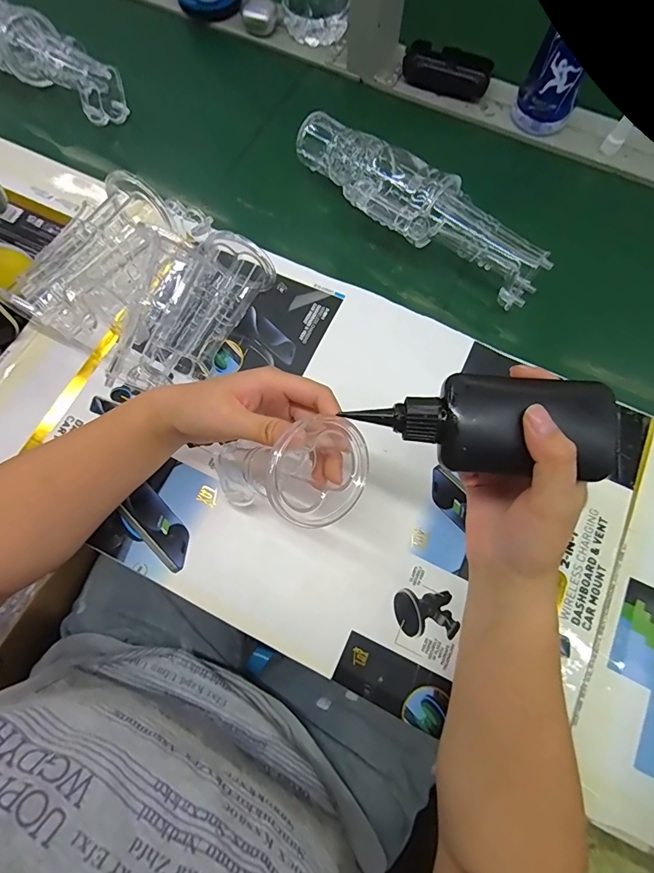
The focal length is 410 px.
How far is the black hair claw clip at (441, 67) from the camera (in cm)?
53.1
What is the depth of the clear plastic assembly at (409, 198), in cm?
42.6
